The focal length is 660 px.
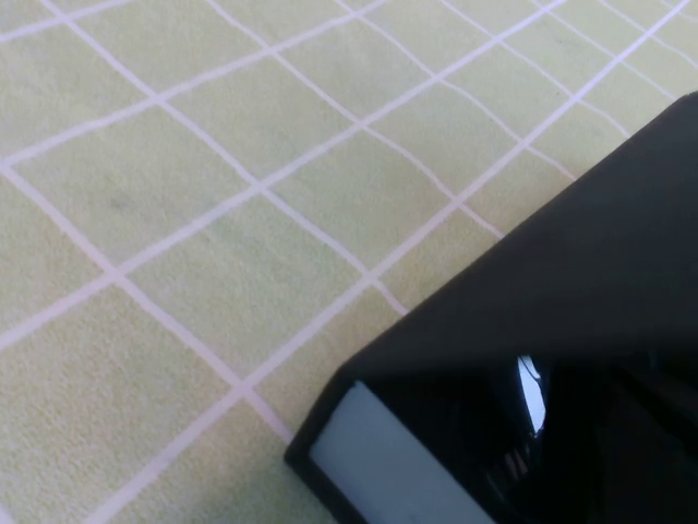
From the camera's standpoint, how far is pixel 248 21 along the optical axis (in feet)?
0.727

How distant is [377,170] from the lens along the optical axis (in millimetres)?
196

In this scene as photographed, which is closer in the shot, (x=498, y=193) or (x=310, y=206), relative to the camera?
(x=310, y=206)

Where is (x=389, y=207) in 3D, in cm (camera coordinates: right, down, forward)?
(1.3, -1.8, 18.8)

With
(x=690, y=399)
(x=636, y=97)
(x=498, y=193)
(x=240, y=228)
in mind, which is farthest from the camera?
(x=636, y=97)

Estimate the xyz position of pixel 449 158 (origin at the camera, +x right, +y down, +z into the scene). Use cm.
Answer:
(3.3, -3.6, 21.1)

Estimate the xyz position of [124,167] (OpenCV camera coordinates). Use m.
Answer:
(-0.055, -0.026, 0.166)

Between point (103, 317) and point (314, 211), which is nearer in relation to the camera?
point (103, 317)

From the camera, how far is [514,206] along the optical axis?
207 mm

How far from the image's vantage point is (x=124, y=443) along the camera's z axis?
126 millimetres

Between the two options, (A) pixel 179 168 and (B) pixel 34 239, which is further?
(A) pixel 179 168

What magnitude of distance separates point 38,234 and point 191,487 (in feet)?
0.219

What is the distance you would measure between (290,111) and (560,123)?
4.16 inches

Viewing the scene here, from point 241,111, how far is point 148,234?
55 millimetres

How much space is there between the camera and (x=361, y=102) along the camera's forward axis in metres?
0.215

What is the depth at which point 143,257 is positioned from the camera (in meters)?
0.152

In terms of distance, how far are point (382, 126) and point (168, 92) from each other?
6.6 cm

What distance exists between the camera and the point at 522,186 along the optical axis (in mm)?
215

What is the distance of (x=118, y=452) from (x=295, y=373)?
0.130 feet

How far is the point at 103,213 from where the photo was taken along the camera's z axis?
0.512ft

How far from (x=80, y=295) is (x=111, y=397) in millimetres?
25

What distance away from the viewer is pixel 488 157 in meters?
0.218

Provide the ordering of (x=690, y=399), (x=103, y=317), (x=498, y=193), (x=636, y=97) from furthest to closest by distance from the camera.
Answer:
(x=636, y=97)
(x=498, y=193)
(x=103, y=317)
(x=690, y=399)
